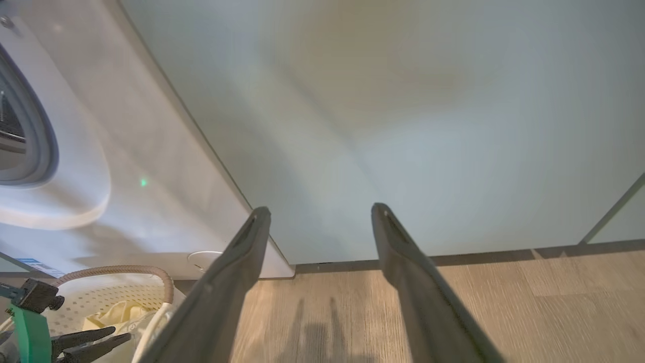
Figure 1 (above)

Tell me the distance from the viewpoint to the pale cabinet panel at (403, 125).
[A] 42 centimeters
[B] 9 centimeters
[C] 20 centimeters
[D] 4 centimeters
[C] 20 centimeters
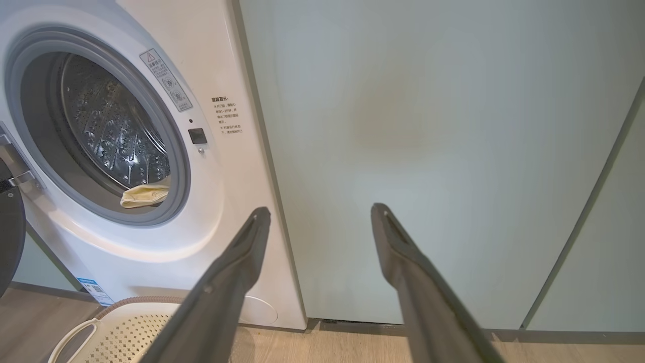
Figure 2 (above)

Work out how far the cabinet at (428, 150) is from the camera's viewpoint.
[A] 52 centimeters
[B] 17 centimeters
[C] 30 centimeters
[C] 30 centimeters
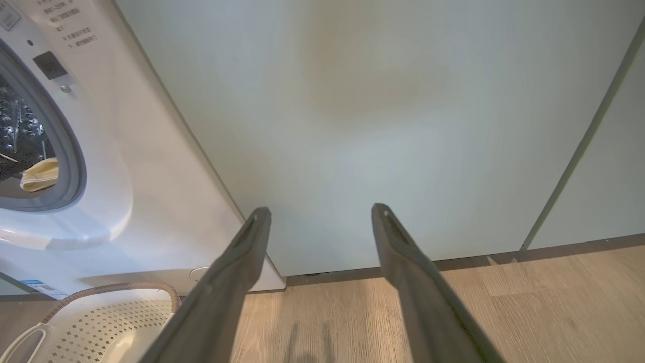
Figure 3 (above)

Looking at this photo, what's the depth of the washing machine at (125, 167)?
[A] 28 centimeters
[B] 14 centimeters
[A] 28 centimeters
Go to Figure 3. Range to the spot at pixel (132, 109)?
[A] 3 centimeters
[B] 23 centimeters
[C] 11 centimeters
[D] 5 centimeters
[B] 23 centimeters
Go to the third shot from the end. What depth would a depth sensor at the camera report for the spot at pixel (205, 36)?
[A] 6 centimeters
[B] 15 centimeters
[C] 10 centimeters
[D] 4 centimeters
[B] 15 centimeters
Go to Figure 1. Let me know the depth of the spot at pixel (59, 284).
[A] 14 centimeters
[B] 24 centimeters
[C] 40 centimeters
[C] 40 centimeters
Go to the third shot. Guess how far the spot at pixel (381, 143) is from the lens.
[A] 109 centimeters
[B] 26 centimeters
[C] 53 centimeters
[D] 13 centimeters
[B] 26 centimeters
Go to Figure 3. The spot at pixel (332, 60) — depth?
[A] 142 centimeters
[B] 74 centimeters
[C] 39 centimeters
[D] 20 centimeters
[D] 20 centimeters
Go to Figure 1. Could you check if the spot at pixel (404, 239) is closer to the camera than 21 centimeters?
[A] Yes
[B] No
[A] Yes
